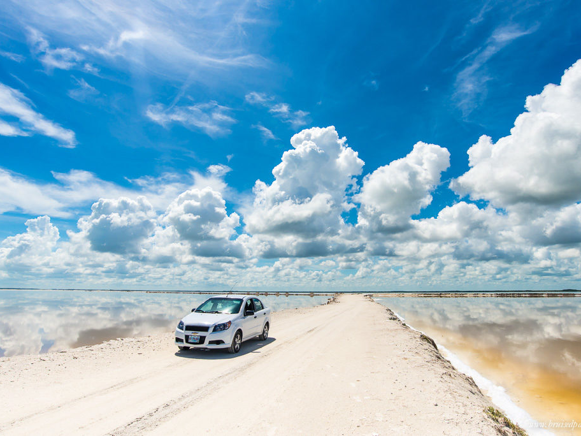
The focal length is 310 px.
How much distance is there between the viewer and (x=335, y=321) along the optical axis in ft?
81.6

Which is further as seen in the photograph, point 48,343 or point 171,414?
point 48,343

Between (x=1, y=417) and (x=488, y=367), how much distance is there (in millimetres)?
15393

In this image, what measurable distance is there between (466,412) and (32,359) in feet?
46.0

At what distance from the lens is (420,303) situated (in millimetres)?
67392

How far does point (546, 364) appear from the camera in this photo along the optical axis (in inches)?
501

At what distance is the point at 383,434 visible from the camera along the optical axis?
207 inches

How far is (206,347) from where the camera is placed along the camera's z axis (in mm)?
11700

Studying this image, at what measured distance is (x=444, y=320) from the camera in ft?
103

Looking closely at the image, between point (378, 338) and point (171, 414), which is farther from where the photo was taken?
point (378, 338)

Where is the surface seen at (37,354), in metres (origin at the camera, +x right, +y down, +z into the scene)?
(-9.90, 5.41, 12.73)

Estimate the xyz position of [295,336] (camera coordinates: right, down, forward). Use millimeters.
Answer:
(335, 6419, 16701)

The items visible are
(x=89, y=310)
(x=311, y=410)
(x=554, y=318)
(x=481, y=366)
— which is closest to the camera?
(x=311, y=410)

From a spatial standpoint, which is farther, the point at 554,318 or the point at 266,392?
the point at 554,318

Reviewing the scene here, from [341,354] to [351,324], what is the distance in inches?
438

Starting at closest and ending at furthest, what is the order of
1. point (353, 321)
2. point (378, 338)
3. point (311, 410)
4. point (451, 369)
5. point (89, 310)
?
point (311, 410) < point (451, 369) < point (378, 338) < point (353, 321) < point (89, 310)

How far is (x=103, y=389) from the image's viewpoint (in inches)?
312

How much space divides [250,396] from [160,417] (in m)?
1.97

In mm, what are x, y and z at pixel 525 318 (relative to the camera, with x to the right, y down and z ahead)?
(24300, 10461, 31064)

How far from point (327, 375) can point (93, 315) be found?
32.1m

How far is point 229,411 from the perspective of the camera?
6.33 meters

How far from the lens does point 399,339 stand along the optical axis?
1518cm

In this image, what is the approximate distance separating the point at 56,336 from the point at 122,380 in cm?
1422
